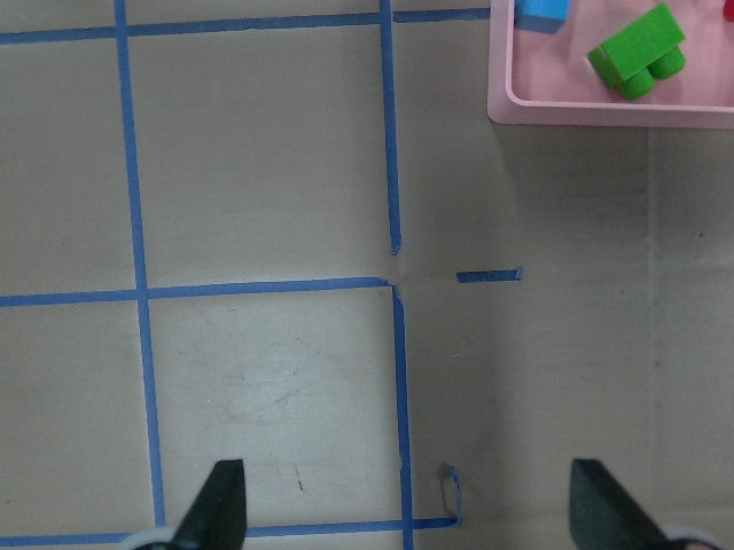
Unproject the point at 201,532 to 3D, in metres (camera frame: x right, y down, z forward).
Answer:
(-0.036, 0.054, 0.111)

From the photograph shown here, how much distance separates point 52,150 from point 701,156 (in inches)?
23.69

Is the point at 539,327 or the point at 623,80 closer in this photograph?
the point at 623,80

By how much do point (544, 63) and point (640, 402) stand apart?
1.091 ft

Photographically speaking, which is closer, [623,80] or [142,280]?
[623,80]

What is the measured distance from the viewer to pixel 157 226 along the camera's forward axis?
1.627ft

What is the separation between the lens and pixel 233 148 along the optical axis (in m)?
0.49

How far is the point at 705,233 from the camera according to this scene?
49.6 cm

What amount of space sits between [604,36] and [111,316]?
1.724 ft

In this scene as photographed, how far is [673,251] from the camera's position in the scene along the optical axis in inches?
19.60

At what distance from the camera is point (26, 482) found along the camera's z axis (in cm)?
51.5

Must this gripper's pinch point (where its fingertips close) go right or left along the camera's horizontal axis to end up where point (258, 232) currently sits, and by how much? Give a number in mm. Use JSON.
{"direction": "left", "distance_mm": 118}

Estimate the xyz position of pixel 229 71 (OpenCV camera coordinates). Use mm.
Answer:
(-130, -185, 484)

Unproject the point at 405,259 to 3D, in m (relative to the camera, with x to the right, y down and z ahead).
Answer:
(0.031, -0.014, 0.498)

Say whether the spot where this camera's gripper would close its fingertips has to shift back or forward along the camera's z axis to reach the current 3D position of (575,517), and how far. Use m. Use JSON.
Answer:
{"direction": "back", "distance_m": 0.018}

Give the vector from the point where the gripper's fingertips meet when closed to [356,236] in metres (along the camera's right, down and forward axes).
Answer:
(-0.027, -0.094, 0.336)

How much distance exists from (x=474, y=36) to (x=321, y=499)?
1.509ft

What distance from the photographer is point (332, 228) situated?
496 millimetres

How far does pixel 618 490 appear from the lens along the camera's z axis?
125 mm

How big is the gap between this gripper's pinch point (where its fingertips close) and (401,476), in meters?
0.38

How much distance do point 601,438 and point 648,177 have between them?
25.3cm

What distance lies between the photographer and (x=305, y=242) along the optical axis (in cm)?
49.7

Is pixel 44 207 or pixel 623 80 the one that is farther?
pixel 44 207

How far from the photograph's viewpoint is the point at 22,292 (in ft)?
1.64

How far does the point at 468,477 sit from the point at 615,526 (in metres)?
0.42
